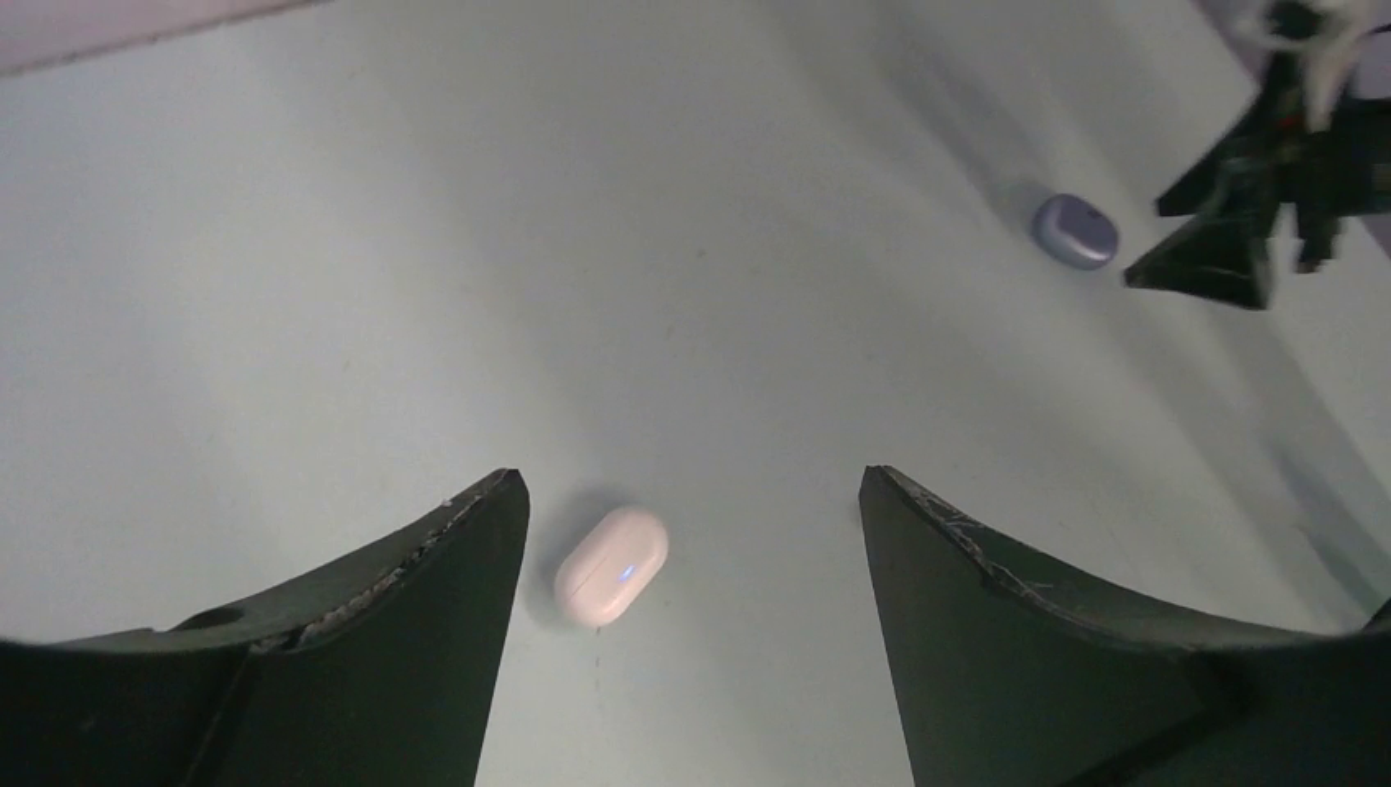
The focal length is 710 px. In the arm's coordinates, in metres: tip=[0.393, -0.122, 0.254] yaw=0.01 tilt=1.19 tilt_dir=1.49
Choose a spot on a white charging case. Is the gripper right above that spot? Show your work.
White charging case: pixel (611, 566)
Spot straight below the gripper: (594, 563)
Gap right in the picture ≈ 0.008 m
Gap up in the picture ≈ -0.002 m
Picture right, in the arm's axes = (cos(yaw), sin(yaw)) = (cos(0.01), sin(0.01)) = (1.000, 0.010)
Picture up, in the arm's axes = (-sin(yaw), cos(yaw)) = (-0.010, 1.000)
Move = gap right * picture right + gap up * picture up = 0.008 * (1.000, 0.010) + (-0.002) * (-0.010, 1.000) = (0.008, -0.002) m
New position = tip + move = (0.393, -0.122) + (0.008, -0.002) = (0.401, -0.124) m
Distance to move = sqrt(0.008^2 + (-0.002)^2) = 0.008 m
Lined up (within 0.02 m)? 0.008 < 0.02, so yes
